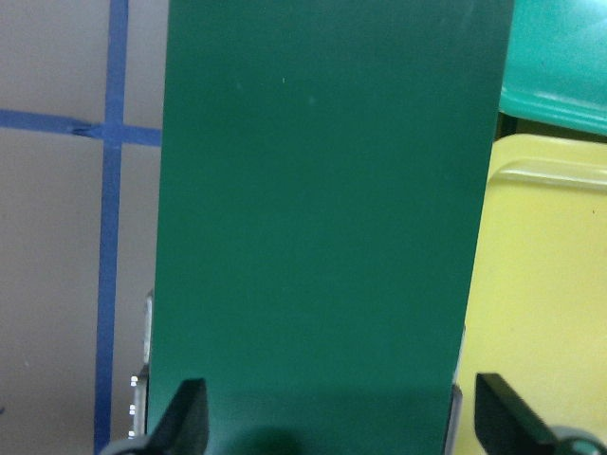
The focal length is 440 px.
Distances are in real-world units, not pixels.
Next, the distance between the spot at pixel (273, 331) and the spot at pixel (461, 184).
4.4 in
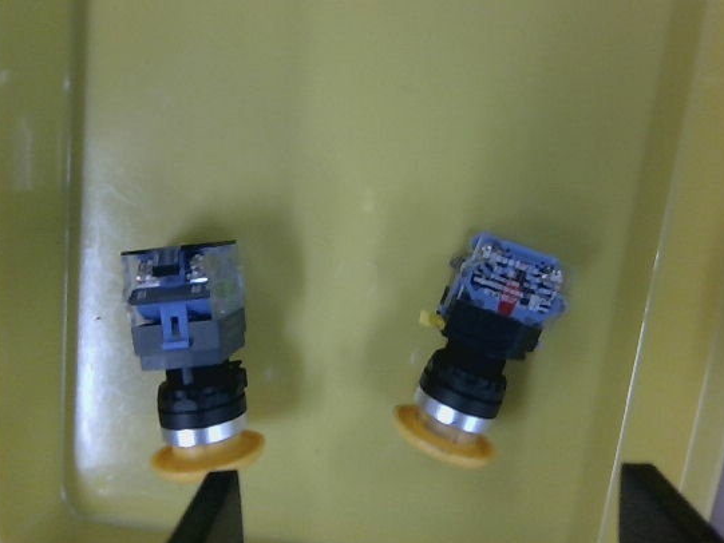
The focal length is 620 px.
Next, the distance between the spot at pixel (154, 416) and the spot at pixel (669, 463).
7.5 in
